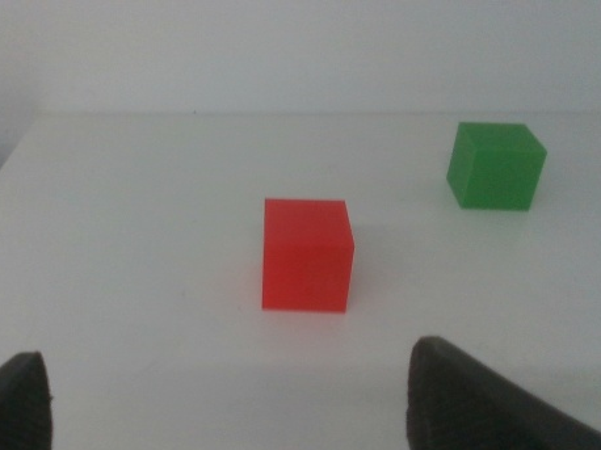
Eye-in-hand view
**Treating the image as a 2D array with row 0 at the bottom, is the red cube at column 307, row 256 in a lower-numbered row than the green cube at column 497, row 167?**
yes

**Where, right or left, would the green cube at column 497, row 167 be in a top-bottom flipped copy of the picture?**
right

**In a y-up frame laid over the photo, is the y component of the offset vector from the red cube at column 307, row 256 toward the green cube at column 497, row 167 negative or positive?**
positive

**To stack the red cube at column 307, row 256 on top of the green cube at column 497, row 167, which way across the picture must the red cube at column 307, row 256 be moved, right or left?**
right

